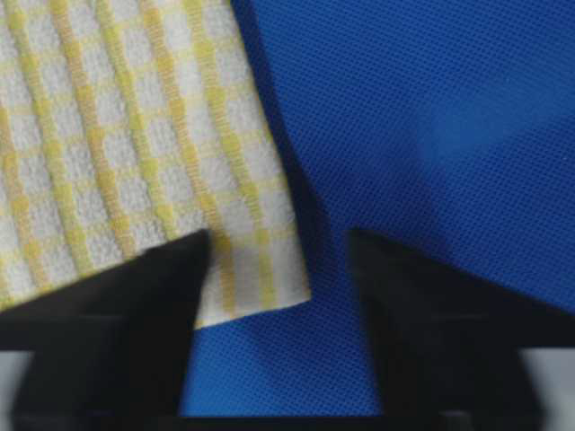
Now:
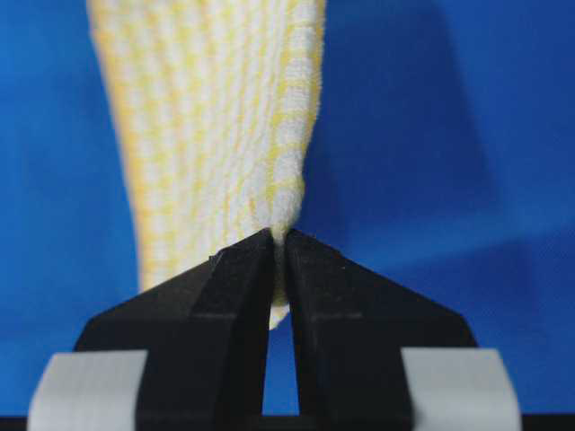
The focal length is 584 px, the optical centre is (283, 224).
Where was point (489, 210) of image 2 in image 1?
[526, 76]
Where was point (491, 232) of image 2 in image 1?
[532, 111]
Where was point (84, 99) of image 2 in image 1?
out of view
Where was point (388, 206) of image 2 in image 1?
[364, 88]
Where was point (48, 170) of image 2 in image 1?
out of view
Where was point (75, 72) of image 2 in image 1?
out of view
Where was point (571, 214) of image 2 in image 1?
out of view
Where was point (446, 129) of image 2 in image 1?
out of view
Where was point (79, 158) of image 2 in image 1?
out of view
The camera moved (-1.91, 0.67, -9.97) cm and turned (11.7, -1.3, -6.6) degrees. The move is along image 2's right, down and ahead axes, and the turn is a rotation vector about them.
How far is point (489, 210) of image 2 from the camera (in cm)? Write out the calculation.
Match in image 1: (526, 76)
Lens distortion: small
With the camera's turn undone = (526, 76) rotated by (-11.7, 1.3, 6.6) degrees = (544, 226)
Shift in x = 544 - 489 = 55 px
Pixels from centre = 544 - 283 = 261 px
Depth = (focal length · move right - pixels from centre · move ahead) / shift = (584 · (-1.91) - 261 · (-9.97)) / 55 = (-1115.44 - (-2602.17)) / 55 = 1486.73 / 55 = 27.0 cm
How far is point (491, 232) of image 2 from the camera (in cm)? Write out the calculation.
Match in image 1: (532, 111)
Lens distortion: small
With the camera's turn undone = (532, 111) rotated by (-11.7, 1.3, 6.6) degrees = (549, 261)
Shift in x = 549 - 491 = 58 px
Pixels from centre = 549 - 283 = 266 px
Depth = (focal length · move right - pixels from centre · move ahead) / shift = (584 · (-1.91) - 266 · (-9.97)) / 58 = (-1115.44 - (-2652.02)) / 58 = 1536.58 / 58 = 26.5 cm
